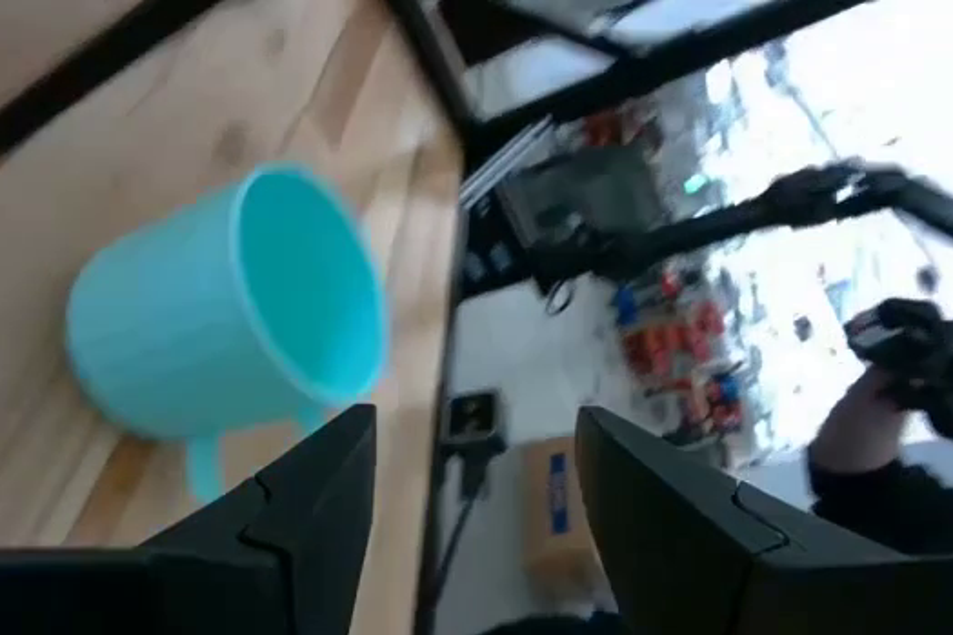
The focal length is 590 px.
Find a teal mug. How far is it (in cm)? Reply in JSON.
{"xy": [230, 330], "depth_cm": 17.4}
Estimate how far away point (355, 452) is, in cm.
8.7
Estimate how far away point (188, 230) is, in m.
0.183
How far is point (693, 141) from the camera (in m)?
4.224
